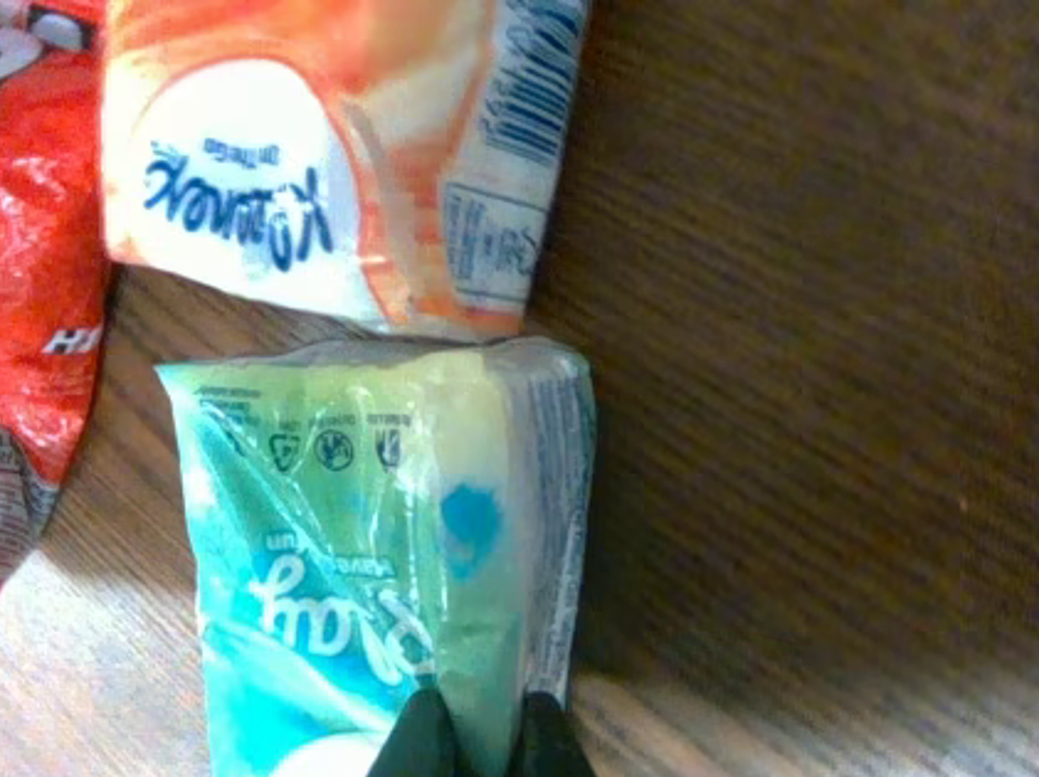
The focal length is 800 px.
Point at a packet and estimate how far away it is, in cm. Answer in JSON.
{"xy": [383, 460], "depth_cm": 8.3}
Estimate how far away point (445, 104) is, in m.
0.087
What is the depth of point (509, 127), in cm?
8.9
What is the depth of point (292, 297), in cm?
9.7
